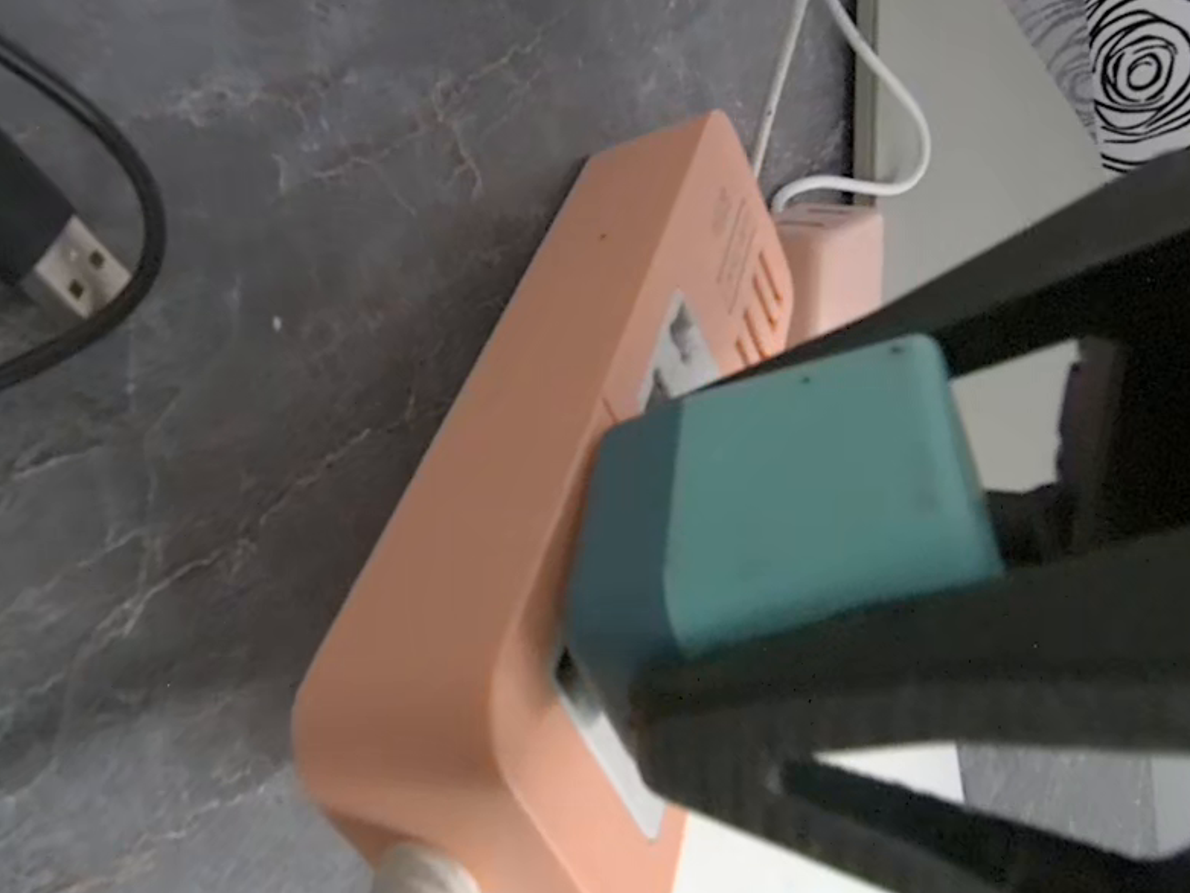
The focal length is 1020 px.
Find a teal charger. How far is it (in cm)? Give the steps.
Position in the image: (782, 499)
Edge pixels: (569, 586), (965, 437)
Size in the image = √((965 - 569)² + (586 - 437)²) = 423 px
Actual size ≈ 4.6 cm
Distance from the camera = focal length · actual size / size in the image = 1020 · 4.6 / 423 = 11.1 cm
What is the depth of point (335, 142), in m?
0.180
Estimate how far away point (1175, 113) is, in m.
0.651
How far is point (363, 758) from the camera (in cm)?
12.4
